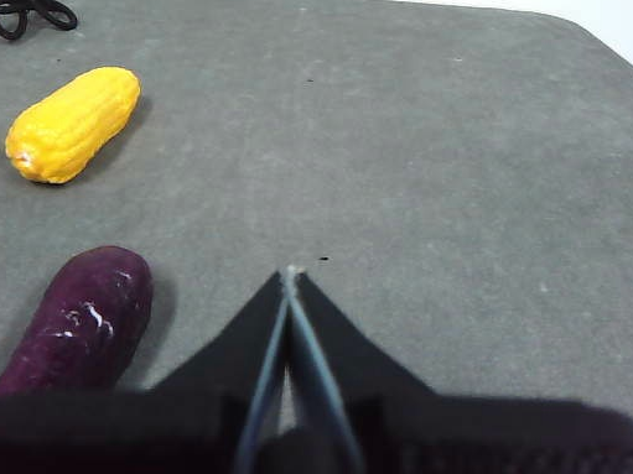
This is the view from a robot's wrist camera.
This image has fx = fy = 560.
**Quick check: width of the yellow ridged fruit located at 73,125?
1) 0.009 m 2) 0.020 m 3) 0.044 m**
3

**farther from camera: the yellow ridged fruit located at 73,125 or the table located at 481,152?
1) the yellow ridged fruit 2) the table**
2

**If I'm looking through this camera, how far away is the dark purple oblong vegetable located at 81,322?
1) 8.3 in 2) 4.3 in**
1

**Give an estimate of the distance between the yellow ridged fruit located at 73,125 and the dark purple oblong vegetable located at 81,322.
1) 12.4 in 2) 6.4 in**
2

